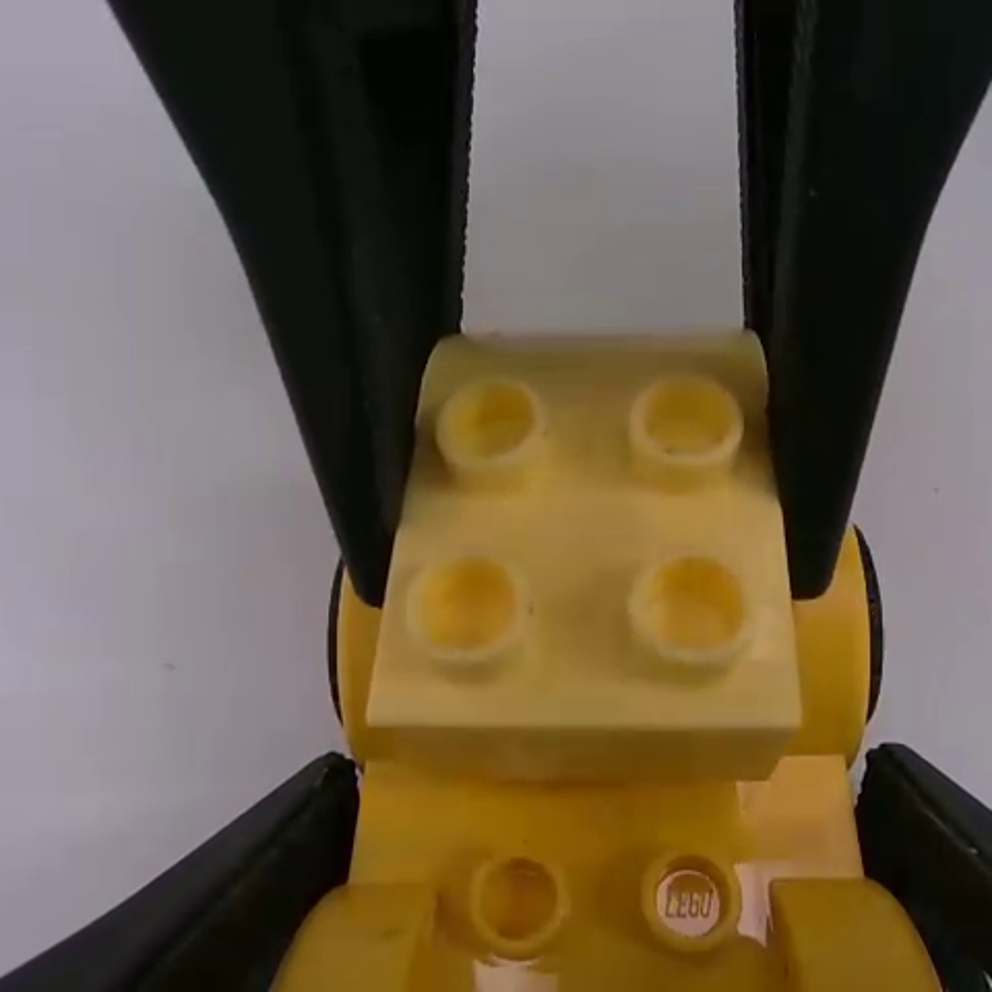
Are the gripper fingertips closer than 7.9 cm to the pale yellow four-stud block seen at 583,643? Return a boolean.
true
